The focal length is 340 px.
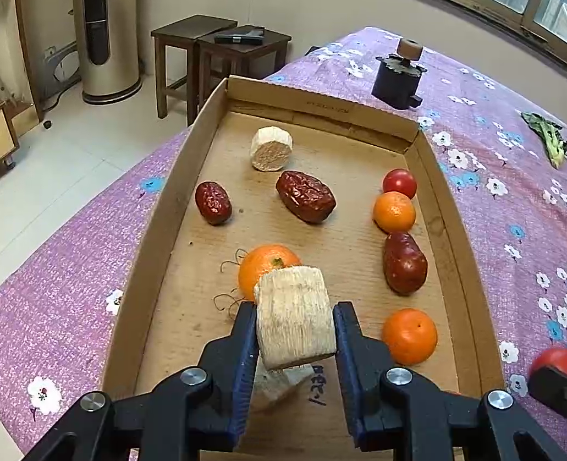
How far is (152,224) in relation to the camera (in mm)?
174

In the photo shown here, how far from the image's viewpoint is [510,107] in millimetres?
538

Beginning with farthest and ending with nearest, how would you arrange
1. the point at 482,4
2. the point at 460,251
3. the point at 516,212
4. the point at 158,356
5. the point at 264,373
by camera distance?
the point at 482,4 > the point at 516,212 > the point at 460,251 > the point at 158,356 > the point at 264,373

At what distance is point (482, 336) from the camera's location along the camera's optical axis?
180mm

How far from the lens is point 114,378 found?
12.5 cm

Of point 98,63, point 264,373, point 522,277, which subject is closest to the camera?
point 264,373

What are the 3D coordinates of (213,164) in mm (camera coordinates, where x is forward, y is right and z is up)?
(264, -56, 53)

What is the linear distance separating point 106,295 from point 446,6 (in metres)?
1.442

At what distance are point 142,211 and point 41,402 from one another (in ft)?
0.486

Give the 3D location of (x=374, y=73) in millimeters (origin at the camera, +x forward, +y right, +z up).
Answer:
(475, 139, 243)

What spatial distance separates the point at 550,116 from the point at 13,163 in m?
2.059

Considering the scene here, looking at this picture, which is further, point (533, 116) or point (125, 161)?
point (125, 161)

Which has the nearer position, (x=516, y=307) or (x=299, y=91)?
(x=516, y=307)

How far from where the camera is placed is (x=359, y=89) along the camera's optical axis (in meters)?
0.418

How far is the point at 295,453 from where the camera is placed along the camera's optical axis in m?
0.144

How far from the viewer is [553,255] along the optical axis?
0.913 ft

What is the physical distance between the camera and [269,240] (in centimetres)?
22.5

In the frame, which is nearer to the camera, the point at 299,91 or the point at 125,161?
the point at 299,91

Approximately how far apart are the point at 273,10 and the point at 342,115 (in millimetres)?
1356

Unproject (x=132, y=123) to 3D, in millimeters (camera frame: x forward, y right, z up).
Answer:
(1537, -767, 535)

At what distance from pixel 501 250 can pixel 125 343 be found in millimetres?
306

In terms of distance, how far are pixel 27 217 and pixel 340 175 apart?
1344 mm

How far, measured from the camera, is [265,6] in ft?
4.358
